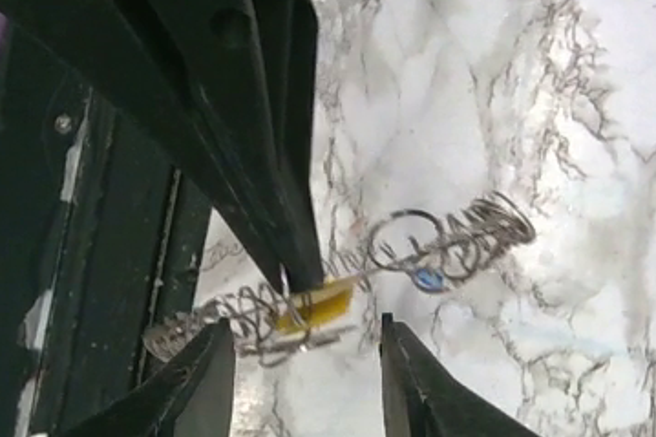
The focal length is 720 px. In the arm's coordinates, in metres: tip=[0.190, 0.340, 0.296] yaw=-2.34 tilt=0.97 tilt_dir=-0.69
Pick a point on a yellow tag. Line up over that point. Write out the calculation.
Yellow tag: at (328, 302)
Where the gripper would land: (380, 318)
Offset right in the image ≈ -0.002 m
Offset up in the image ≈ 0.008 m
Image right, in the arm's axes = (cos(yaw), sin(yaw)) = (cos(-2.34), sin(-2.34)) = (-0.696, -0.718)
Image up, in the arm's axes = (-sin(yaw), cos(yaw)) = (0.718, -0.696)
Move = offset right × image right + offset up × image up = -0.002 × (-0.696, -0.718) + 0.008 × (0.718, -0.696) = (0.007, -0.004) m
New position = tip + move = (0.190, 0.340) + (0.007, -0.004) = (0.197, 0.336) m
Distance to move = √(0.007² + (-0.004)²) = 0.008 m
Lined up before the move (within 0.02 m)? 0.008 < 0.02, so yes
